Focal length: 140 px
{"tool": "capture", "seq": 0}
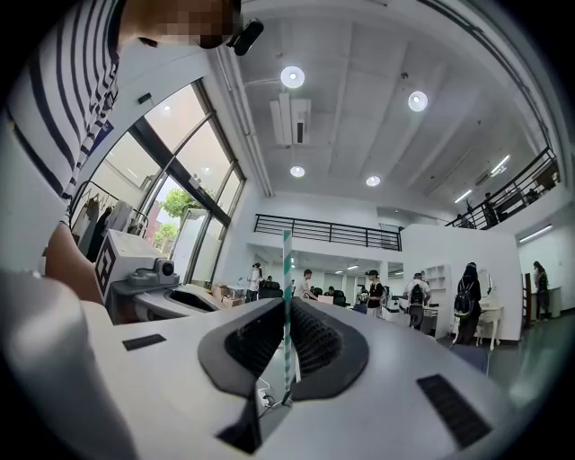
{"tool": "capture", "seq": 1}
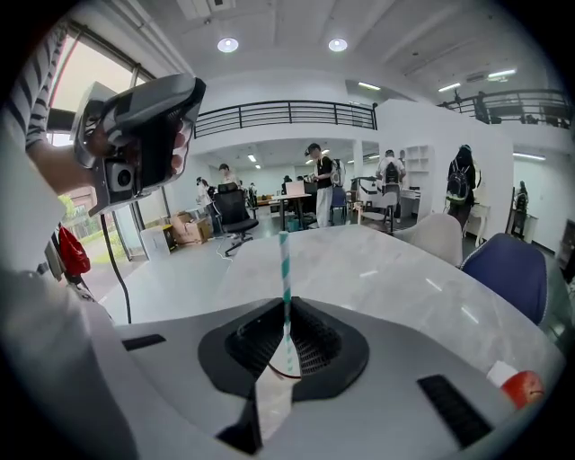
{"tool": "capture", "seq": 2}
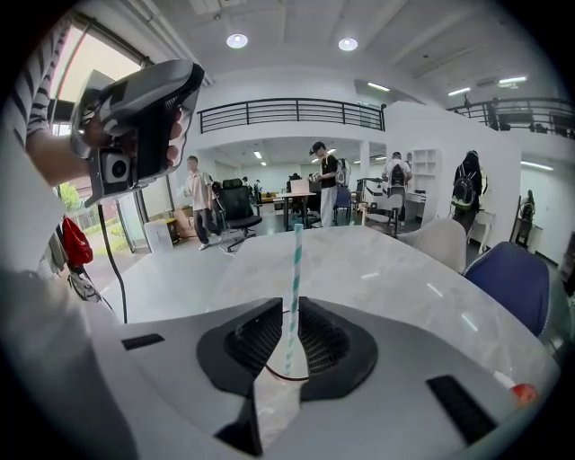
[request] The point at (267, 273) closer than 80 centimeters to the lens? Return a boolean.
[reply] true
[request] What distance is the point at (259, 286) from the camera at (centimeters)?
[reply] approximately 33 centimeters
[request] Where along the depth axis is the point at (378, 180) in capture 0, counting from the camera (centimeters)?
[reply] approximately 404 centimeters
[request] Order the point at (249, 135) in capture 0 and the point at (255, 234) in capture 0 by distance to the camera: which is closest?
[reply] the point at (249, 135) in capture 0
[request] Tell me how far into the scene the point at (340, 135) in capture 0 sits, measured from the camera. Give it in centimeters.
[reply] approximately 384 centimeters
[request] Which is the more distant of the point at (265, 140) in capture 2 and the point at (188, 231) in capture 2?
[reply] the point at (265, 140) in capture 2
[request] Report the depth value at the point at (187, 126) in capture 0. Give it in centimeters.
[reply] approximately 194 centimeters
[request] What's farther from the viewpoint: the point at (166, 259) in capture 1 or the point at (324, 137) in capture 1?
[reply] the point at (324, 137) in capture 1
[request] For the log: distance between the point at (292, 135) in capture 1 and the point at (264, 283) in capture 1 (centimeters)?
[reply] approximately 408 centimeters
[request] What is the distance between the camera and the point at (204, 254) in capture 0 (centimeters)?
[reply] approximately 308 centimeters
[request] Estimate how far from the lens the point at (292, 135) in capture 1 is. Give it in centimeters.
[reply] approximately 334 centimeters
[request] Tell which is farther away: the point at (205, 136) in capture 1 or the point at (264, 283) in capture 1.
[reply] the point at (205, 136) in capture 1
